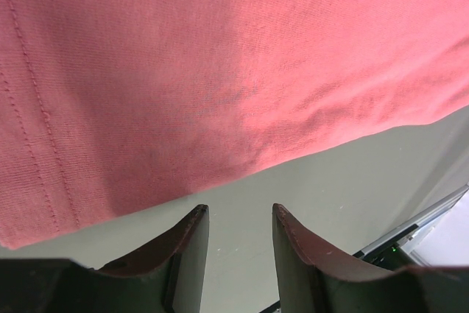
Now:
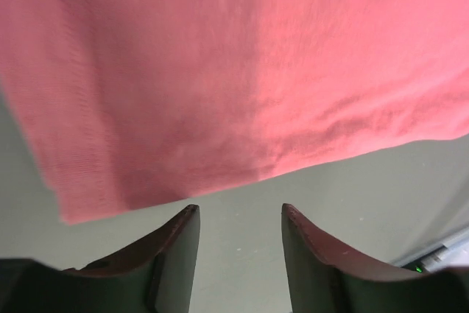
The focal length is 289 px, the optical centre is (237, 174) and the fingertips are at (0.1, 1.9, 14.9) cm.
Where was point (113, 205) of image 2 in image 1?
[67, 221]
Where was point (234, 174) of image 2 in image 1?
[210, 174]
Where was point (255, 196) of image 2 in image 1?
[233, 194]
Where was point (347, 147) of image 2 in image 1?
[328, 137]
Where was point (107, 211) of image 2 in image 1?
[60, 229]
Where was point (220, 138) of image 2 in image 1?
[191, 134]
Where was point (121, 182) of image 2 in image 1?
[75, 193]
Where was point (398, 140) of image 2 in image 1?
[379, 127]
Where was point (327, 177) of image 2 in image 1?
[308, 168]
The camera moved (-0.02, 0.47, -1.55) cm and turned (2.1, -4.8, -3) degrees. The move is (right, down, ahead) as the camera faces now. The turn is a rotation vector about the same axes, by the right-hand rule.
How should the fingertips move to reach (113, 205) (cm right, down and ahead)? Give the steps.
Same point in image 1: (67, 221)
Lens distortion: small
With the camera's turn undone = (67, 221) rotated by (-2.1, 4.8, 3) degrees = (95, 222)
Shift in x = 95 - 113 = -18 px
Pixels from centre = 95 - 237 = -142 px
Depth = (focal length * move right - pixels from centre * move ahead) / shift = (289 * (-0.02) - (-142) * (-1.55)) / (-18) = (-5.78 - 220.1) / (-18) = -225.88 / (-18) = 12.5 cm
Right of the camera = (x - centre x) * depth / focal length = (113 - 237) * 12.5 / 289 = -5.4 cm
Down from the camera = (y - centre y) * depth / focal length = (205 - 174) * 12.5 / 289 = 1.3 cm
From the fingertips = (right, down, depth) - fingertips = (-5.4, 1.3, 12.5) - (0.1, 1.9, 14.9) = (-5.5, -0.6, -2.4) cm
Between the fingers? no
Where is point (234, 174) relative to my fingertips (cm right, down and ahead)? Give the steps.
Same point in image 1: (210, 174)
Lens distortion: small
With the camera's turn undone = (210, 174) rotated by (-2.1, 4.8, 3) degrees = (234, 184)
Shift in y = 184 - 174 = 10 px
Pixels from centre = 184 - 174 = 10 px
Depth = (focal length * move down - pixels from centre * move ahead) / shift = (289 * 0.47 - 10 * (-1.55)) / 10 = (135.83 - (-15.5)) / 10 = 151.33 / 10 = 15.1 cm
Right of the camera = (x - centre x) * depth / focal length = (234 - 237) * 15.1 / 289 = -0.2 cm
Down from the camera = (y - centre y) * depth / focal length = (174 - 174) * 15.1 / 289 = 0.0 cm
From the fingertips = (right, down, depth) - fingertips = (-0.2, 0.0, 15.1) - (0.1, 1.9, 14.9) = (-0.3, -1.9, 0.2) cm
Between the fingers? no
